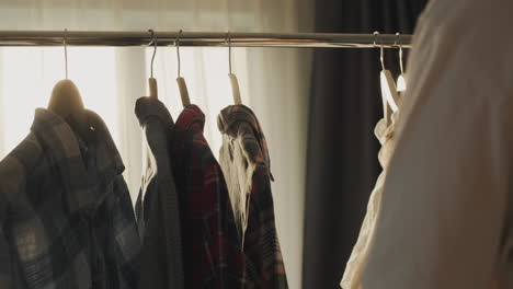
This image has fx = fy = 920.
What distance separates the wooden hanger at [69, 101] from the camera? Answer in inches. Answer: 56.3 in
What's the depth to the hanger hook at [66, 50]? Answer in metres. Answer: 1.471 m
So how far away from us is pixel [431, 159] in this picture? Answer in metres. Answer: 0.979 m
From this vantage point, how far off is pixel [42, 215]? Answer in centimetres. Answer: 126.5 cm
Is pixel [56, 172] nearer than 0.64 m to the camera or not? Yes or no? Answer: no
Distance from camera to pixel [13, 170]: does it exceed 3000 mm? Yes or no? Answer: no
